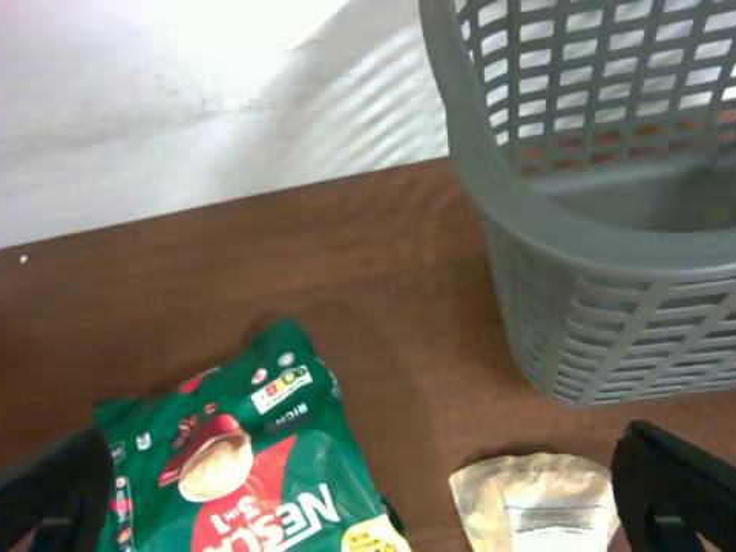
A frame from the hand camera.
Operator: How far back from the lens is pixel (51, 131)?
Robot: About 517 mm
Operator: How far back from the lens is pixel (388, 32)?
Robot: About 464 mm
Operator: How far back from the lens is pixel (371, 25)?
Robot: About 456 mm
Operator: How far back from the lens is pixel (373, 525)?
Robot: About 336 mm
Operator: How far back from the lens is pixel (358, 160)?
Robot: About 586 mm
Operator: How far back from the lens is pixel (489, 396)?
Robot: About 420 mm
